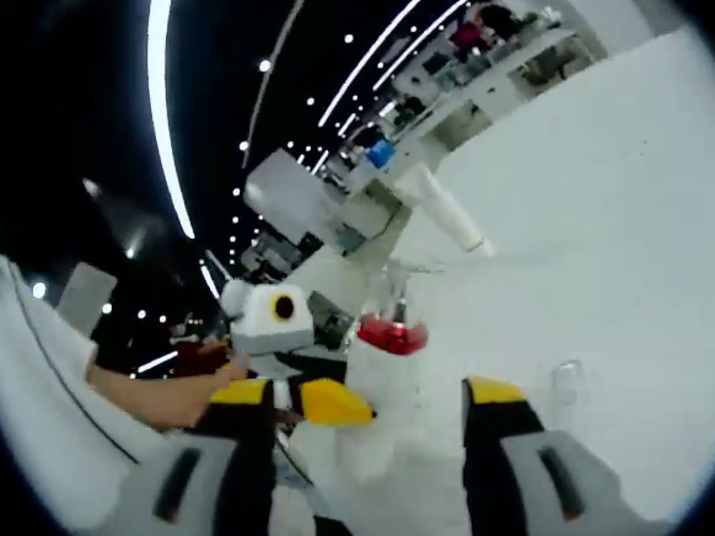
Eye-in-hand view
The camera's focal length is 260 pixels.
Relative to the camera, the surface at (548, 210) sits at a depth of 31 centimetres.
From the viewpoint, the surface at (414, 186) is farther than the surface at (453, 401) by approximately 8 centimetres.
The surface at (256, 170) has a depth from the camera of 447 centimetres.
The distance from the camera to the surface at (337, 122) is 536 centimetres.
The surface at (444, 79) appears at a camera distance of 411 centimetres.
